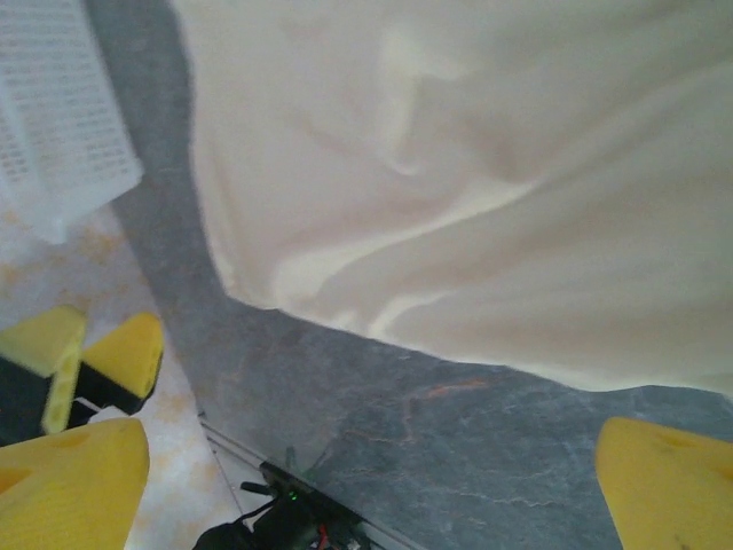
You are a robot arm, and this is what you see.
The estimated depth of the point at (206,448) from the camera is 777 mm.
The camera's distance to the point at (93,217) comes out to 663 mm.
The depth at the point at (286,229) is 281 mm.
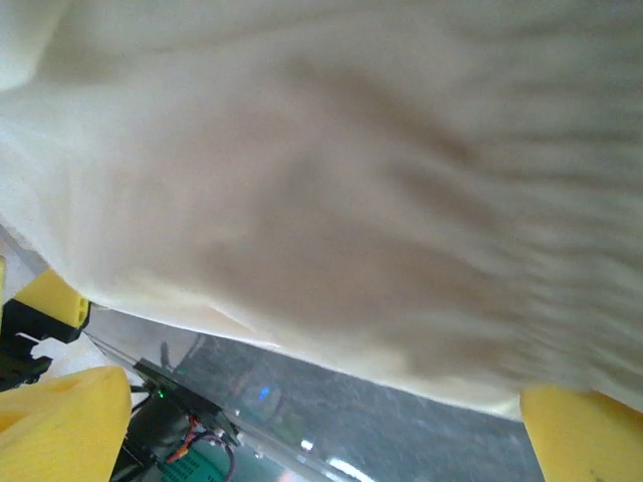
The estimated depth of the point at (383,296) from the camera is 101 mm.
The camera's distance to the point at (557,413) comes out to 81 mm.
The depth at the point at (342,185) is 94 mm.
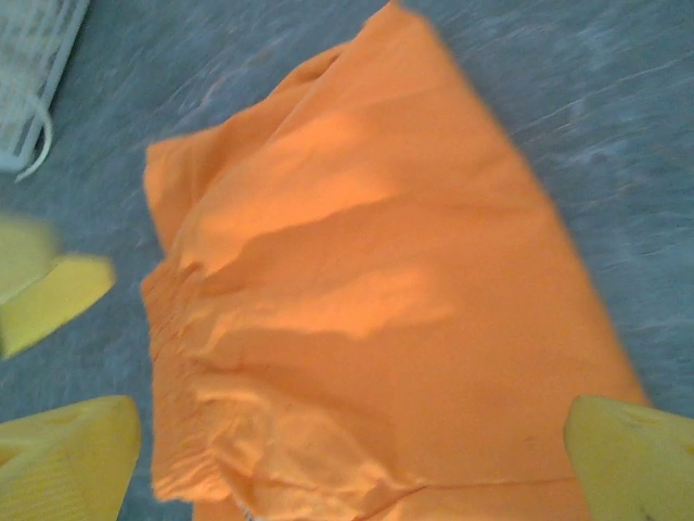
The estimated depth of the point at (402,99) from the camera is 223 mm.
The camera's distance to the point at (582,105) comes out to 228 mm.
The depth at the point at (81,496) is 76 mm.
